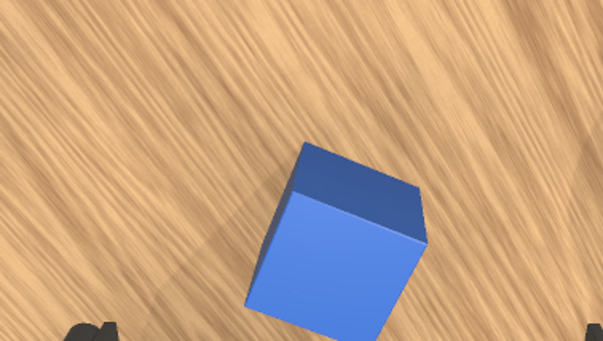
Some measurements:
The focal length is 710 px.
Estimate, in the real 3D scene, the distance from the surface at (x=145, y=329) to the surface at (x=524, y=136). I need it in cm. 12
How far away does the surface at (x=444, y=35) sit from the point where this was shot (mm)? 169
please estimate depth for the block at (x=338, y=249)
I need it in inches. 6
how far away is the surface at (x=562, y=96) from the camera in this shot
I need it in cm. 17
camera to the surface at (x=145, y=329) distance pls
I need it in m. 0.21
